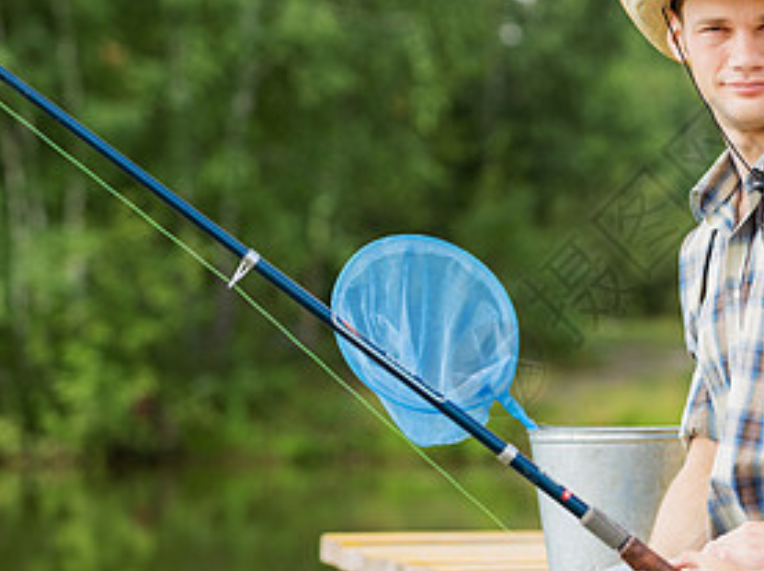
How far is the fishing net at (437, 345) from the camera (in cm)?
496.8
